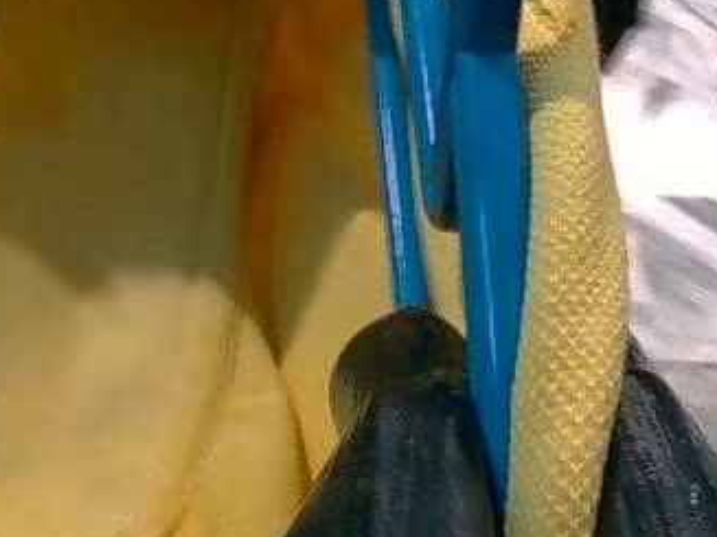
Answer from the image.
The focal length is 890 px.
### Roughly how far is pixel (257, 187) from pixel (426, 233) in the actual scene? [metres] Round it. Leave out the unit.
0.07

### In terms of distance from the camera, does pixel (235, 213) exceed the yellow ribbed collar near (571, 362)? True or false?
true

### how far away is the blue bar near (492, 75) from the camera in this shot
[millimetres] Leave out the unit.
78

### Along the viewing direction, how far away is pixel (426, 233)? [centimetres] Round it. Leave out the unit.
12

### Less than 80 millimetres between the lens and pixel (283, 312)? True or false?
false

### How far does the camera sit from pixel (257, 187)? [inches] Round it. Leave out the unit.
7

